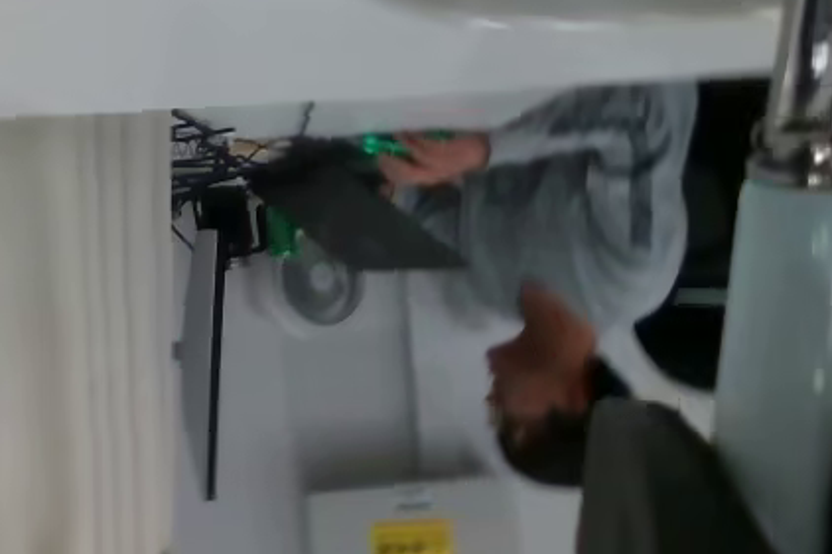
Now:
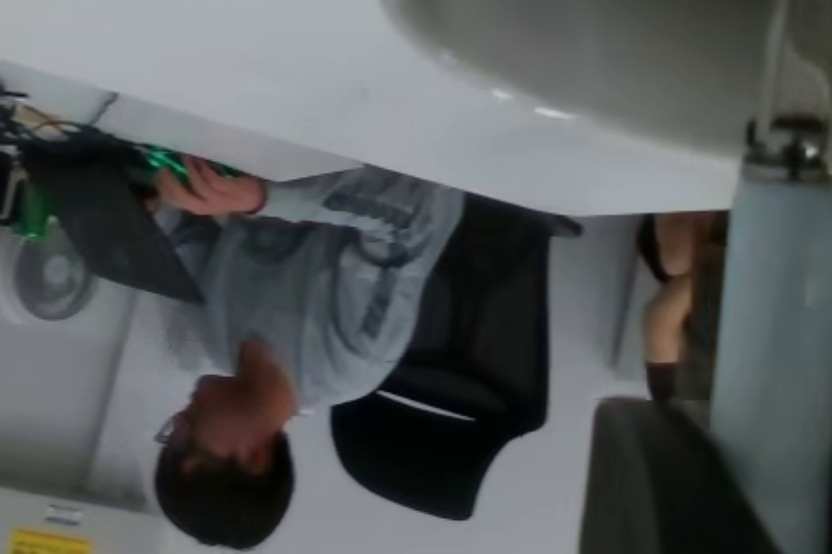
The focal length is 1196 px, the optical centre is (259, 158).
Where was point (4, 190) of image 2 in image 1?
[248, 219]
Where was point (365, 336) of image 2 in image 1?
[639, 247]
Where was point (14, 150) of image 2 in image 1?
[242, 181]
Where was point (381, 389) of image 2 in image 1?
[681, 292]
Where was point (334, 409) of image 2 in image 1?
[636, 326]
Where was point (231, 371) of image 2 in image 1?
[518, 322]
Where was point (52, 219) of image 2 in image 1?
[299, 233]
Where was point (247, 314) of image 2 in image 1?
[513, 262]
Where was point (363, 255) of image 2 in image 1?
[608, 171]
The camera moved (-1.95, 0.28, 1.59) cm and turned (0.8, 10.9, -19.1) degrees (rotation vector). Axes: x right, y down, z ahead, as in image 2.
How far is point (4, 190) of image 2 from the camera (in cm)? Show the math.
Match in image 1: (248, 219)
Lens distortion: small
With the camera's turn undone = (248, 219) rotated by (-0.8, -10.9, 19.1) degrees = (-1, 192)
Shift in x = -1 - 4 = -5 px, too small to triangulate
Depth ~ 219.8 cm
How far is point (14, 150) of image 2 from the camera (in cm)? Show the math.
Match in image 1: (242, 181)
Lens distortion: small
With the camera's turn undone = (242, 181) rotated by (-0.8, -10.9, 19.1) degrees = (6, 153)
Shift in x = 6 - 14 = -8 px, too small to triangulate
Depth ~ 204.2 cm
